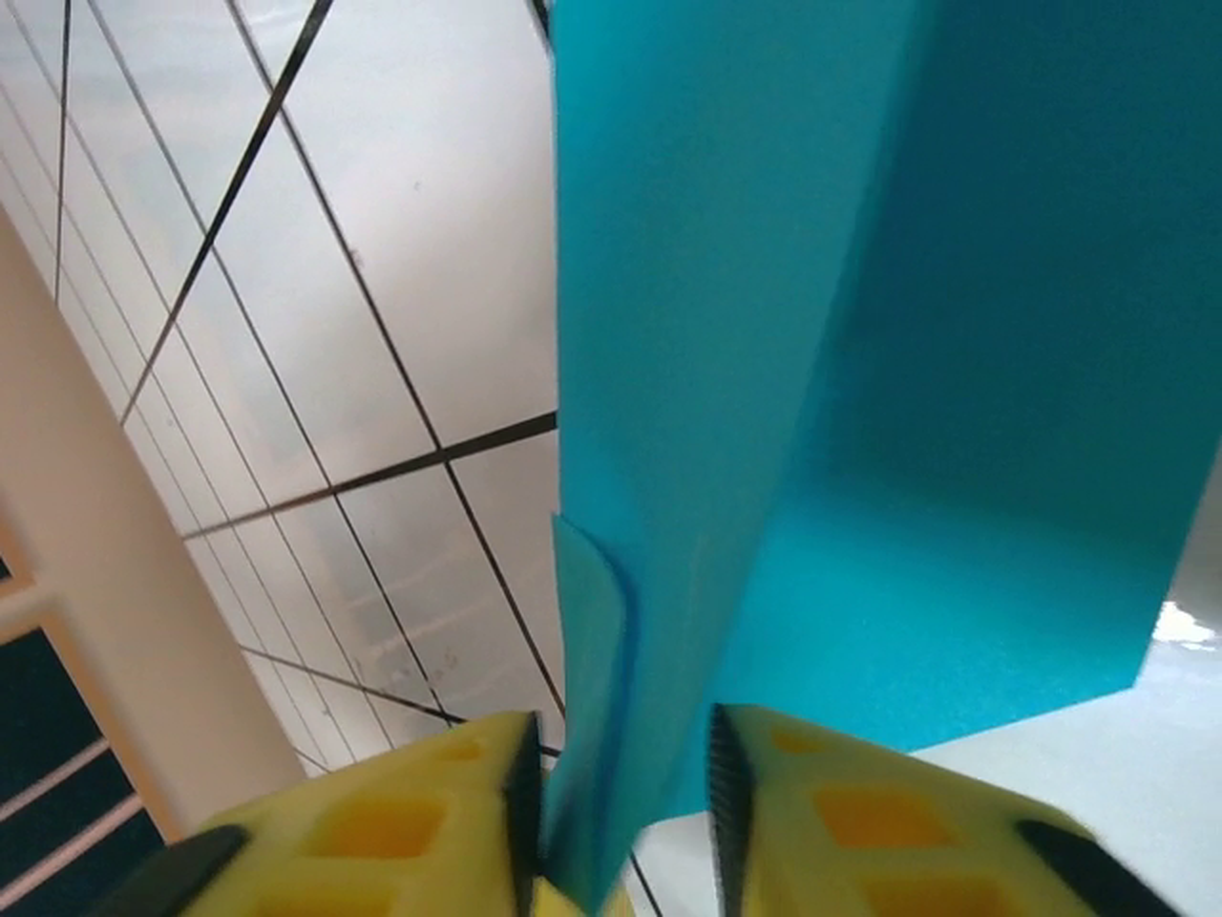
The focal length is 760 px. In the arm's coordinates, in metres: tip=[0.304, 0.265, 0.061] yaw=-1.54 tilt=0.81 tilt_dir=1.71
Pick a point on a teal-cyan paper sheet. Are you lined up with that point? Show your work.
Teal-cyan paper sheet: pixel (892, 247)
Spot straight below the gripper: (805, 598)
Offset right in the image ≈ 0.002 m
Offset up in the image ≈ 0.053 m
Image right, in the arm's axes = (cos(yaw), sin(yaw)) = (cos(-1.54), sin(-1.54)) = (0.031, -1.000)
Image up, in the arm's axes = (-sin(yaw), cos(yaw)) = (1.000, 0.031)
Move = offset right × image right + offset up × image up = 0.002 × (0.031, -1.000) + 0.053 × (1.000, 0.031) = (0.053, 0.000) m
Goal = tip + move = (0.304, 0.265) + (0.053, 0.000) = (0.357, 0.265) m
Distance to move = √(0.053² + 0.000²) = 0.053 m
Lined up (within 0.02 m)? 0.053 ≥ 0.02, so no
